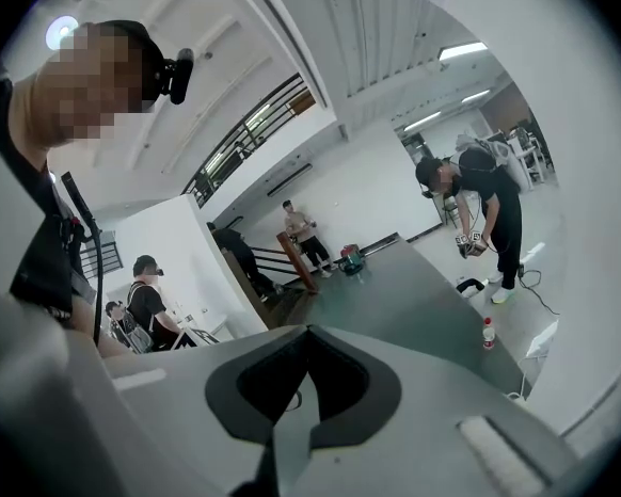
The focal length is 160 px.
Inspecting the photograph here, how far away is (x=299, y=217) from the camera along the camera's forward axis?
3.48m

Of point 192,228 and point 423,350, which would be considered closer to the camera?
point 423,350

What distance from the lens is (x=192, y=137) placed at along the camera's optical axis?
170.15 inches

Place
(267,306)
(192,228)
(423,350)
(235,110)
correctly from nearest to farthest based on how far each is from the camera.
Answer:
(423,350)
(192,228)
(267,306)
(235,110)

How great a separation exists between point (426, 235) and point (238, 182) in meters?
4.14

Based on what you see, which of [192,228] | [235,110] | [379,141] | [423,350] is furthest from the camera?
[235,110]

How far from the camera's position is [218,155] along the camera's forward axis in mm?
3108

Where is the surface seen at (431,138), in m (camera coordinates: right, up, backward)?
(4.141, 3.789, -4.069)

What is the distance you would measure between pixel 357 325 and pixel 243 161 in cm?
321.1

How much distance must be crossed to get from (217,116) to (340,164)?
4662 mm

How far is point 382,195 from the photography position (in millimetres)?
3258

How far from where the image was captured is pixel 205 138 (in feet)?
14.36

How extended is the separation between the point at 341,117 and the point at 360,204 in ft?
5.94

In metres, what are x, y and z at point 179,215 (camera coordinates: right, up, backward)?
(-1.432, 0.356, -1.465)

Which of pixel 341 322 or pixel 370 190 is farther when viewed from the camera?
pixel 370 190

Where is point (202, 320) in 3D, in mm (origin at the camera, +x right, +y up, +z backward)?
(-1313, -874, -1644)

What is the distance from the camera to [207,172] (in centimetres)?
325.6

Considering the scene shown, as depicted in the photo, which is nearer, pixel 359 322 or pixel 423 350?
pixel 423 350

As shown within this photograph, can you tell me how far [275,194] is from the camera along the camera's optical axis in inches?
149.74

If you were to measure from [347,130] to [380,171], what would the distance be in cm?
111.3

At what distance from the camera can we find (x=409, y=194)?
3093 millimetres

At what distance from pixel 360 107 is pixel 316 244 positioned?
9.034ft

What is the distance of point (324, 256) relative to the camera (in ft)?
11.80
